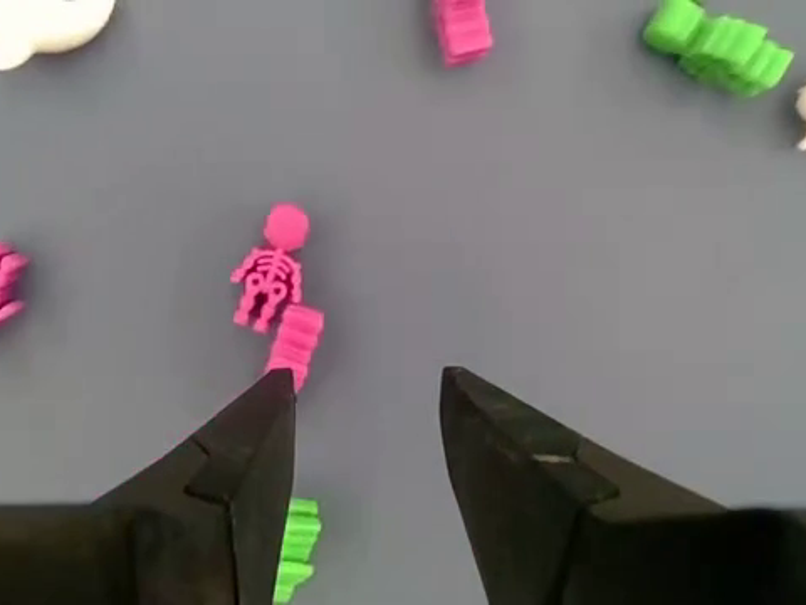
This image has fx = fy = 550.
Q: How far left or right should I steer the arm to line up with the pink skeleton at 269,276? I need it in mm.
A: 24 millimeters left
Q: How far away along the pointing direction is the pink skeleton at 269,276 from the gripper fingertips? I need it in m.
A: 0.043 meters
